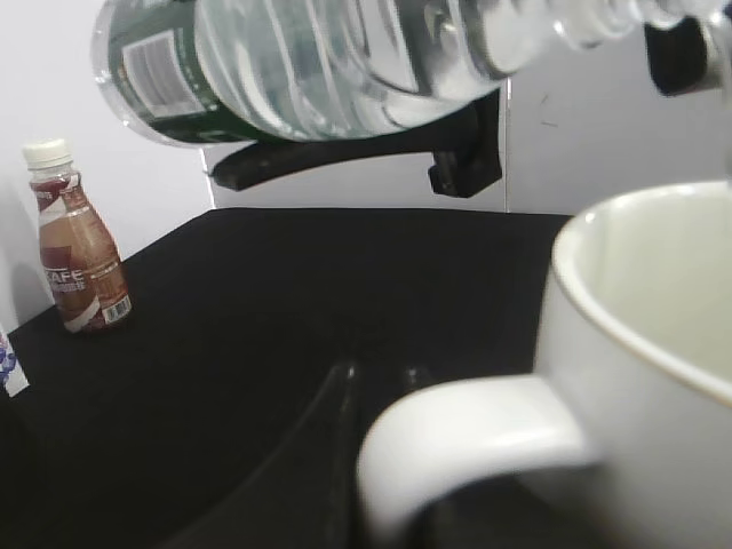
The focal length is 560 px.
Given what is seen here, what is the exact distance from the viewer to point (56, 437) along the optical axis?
0.357 meters

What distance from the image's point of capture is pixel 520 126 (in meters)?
0.614

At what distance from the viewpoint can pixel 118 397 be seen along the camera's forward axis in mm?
390

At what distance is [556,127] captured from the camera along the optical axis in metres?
0.603

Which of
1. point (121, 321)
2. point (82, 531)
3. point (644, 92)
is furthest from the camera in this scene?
point (644, 92)

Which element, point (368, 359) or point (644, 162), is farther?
point (644, 162)

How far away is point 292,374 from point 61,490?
5.88 inches

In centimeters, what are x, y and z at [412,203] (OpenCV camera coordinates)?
(5.6, -6.4, 68.4)

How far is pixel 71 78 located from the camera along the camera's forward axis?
557 millimetres

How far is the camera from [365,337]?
42.8 centimetres

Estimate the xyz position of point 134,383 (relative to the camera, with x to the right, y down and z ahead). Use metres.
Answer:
(-0.164, 0.091, 0.402)

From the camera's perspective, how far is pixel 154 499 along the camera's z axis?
0.303 metres

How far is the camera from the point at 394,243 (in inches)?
23.30

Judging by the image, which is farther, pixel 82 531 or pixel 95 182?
pixel 95 182

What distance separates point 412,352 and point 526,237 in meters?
0.235

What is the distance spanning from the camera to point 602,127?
589mm

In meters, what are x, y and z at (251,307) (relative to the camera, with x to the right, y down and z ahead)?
(-0.101, 0.045, 0.492)

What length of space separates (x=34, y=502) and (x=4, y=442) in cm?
5.0

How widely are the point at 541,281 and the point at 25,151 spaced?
1.407 feet

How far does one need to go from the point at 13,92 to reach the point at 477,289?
17.36 inches

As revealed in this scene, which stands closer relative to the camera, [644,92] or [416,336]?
[416,336]

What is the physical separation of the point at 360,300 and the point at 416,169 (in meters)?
0.238

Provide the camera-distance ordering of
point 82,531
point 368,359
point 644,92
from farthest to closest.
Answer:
point 644,92
point 368,359
point 82,531
